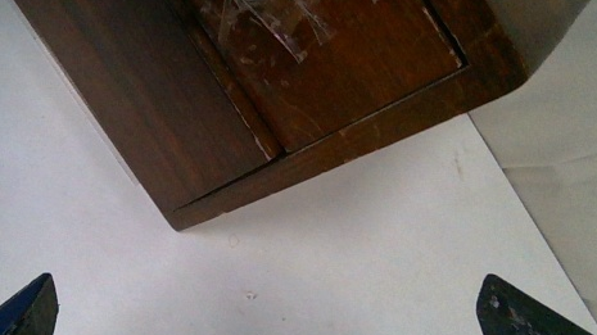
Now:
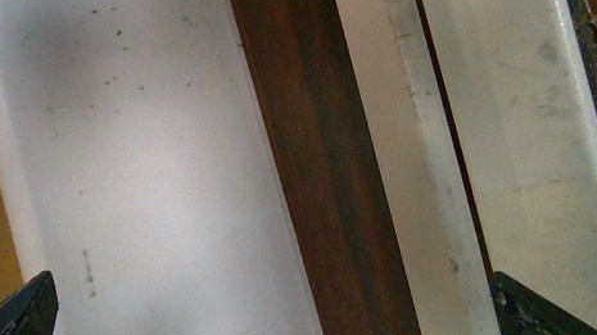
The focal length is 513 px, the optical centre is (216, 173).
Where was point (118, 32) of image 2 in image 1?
out of view
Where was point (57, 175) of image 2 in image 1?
out of view
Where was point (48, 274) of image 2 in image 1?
on the gripper
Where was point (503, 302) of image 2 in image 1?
on the gripper
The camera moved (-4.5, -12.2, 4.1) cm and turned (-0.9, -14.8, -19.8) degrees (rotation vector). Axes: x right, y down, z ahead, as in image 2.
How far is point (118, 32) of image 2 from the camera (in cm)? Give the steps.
Match in image 1: out of view, so can't triangulate
Depth ≈ 24.2 cm
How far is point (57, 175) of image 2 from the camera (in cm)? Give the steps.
Match in image 1: out of view, so can't triangulate
Depth ≈ 22.4 cm
